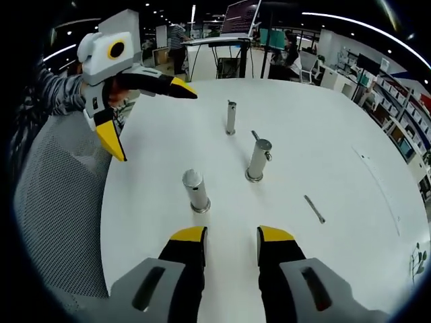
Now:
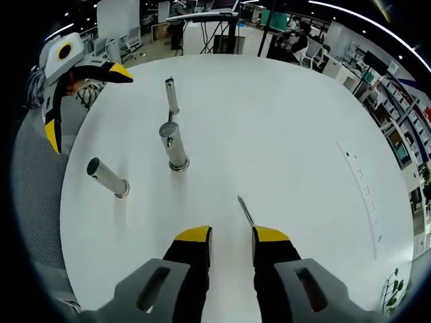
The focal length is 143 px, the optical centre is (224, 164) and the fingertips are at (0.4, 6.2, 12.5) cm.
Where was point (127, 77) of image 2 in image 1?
[191, 92]
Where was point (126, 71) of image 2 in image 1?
[188, 87]
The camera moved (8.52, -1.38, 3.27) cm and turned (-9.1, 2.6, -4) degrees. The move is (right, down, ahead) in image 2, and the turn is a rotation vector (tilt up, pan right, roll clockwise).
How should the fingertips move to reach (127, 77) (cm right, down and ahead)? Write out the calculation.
Match in image 1: (191, 92)
Lens distortion: too large to triangulate
Depth ≈ 14.2 cm
Right of the camera ≈ -14.0 cm
Down from the camera ≈ -12.7 cm
Offset = (right, down, depth) - fingertips = (-14.0, -12.7, 14.2) - (0.4, 6.2, 12.5) = (-14.4, -18.9, 1.7) cm
Would the fingertips close on that exact spot? no
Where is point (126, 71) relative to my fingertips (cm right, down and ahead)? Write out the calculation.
Match in image 1: (188, 87)
Lens distortion: too large to triangulate
Depth ≈ 14.1 cm
Right of the camera ≈ -14.5 cm
Down from the camera ≈ -13.9 cm
Offset = (right, down, depth) - fingertips = (-14.5, -13.9, 14.1) - (0.4, 6.2, 12.5) = (-14.9, -20.1, 1.6) cm
Would the fingertips close on that exact spot? no
